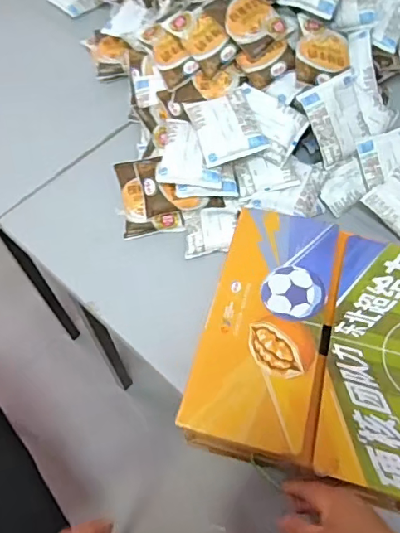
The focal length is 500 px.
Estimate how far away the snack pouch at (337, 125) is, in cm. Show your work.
Edge pixels: (322, 82), (353, 156)
Actual span ≈ 12.9 cm
Span in the image = √((353 − 322)² + (156 − 82)²) = 80 px
Distance from the camera = focal length × actual span / span in the image = 500 × 12.9 / 80 = 80.6 cm
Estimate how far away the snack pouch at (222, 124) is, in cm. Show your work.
Edge pixels: (215, 98), (239, 160)
Actual span ≈ 10.4 cm
Span in the image = √((239 − 215)² + (160 − 98)²) = 66 px
Distance from the camera = focal length × actual span / span in the image = 500 × 10.4 / 66 = 78.8 cm
